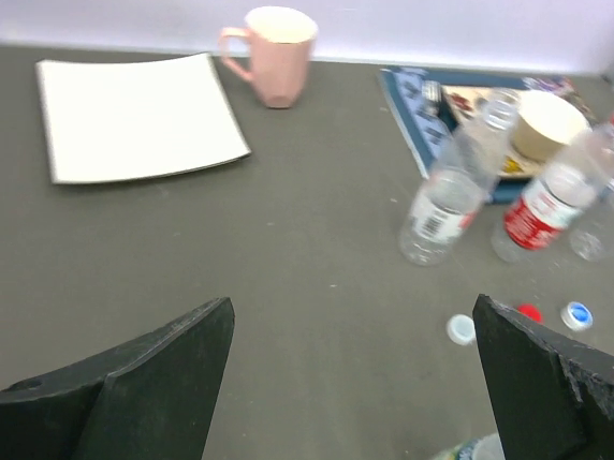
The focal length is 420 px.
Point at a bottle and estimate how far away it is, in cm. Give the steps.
Pixel: (466, 168)
Edges: (436, 162), (491, 191)
Size in the image = sqrt((491 - 436)^2 + (191 - 162)^2) = 62 px
Real size ≈ 6.1 cm
Depth = focal length * real size / size in the image = 420 * 6.1 / 62 = 41.3 cm
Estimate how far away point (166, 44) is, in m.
0.65
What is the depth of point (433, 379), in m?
0.44
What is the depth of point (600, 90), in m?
0.86
